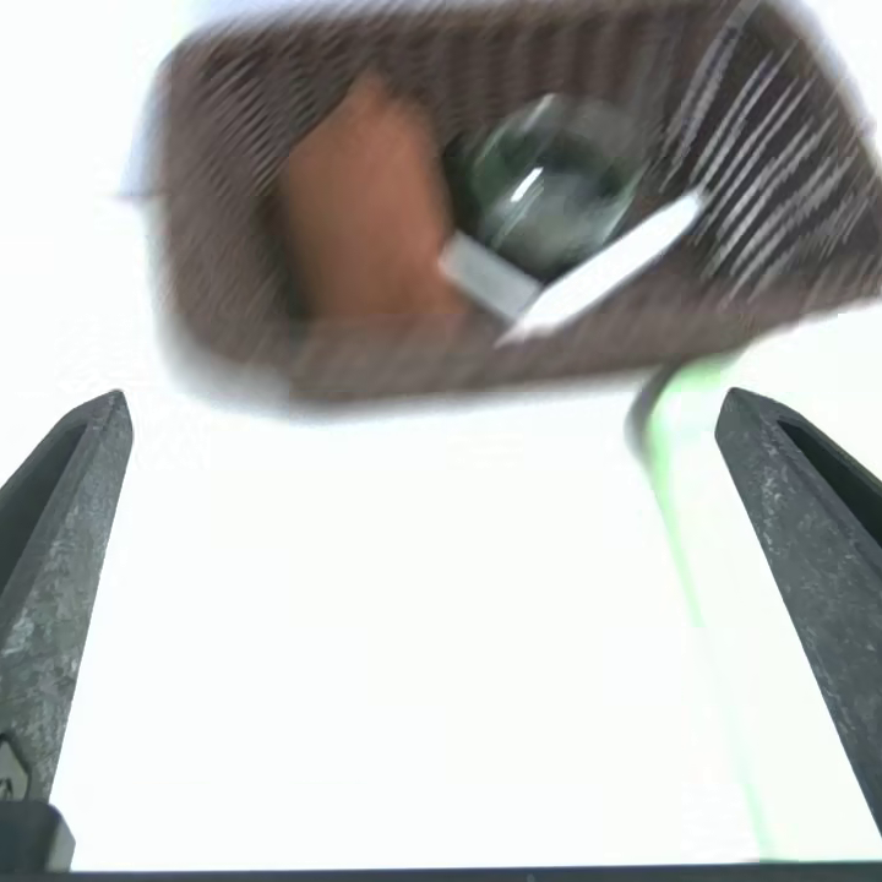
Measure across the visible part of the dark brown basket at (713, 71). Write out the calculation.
Real span ~ 29.6 cm
Edge pixels: (165, 219), (875, 158)
Apparent span = sqrt((875 - 165)**2 + (219 - 158)**2) = 713 px
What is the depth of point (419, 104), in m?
0.408
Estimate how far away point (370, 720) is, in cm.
32.5
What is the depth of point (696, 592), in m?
0.340
